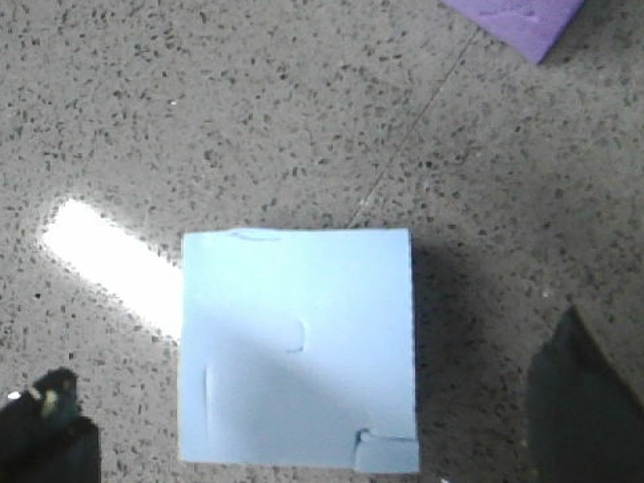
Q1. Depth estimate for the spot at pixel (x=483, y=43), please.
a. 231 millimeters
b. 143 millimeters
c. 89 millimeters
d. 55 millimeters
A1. a

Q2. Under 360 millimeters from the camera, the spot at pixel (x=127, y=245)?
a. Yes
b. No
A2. a

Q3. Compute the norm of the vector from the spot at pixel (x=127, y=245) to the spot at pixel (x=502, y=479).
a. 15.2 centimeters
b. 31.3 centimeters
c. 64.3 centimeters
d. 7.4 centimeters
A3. a

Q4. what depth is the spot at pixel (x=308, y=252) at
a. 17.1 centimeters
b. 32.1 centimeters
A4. a

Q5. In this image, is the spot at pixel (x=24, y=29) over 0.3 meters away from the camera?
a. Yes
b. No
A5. b

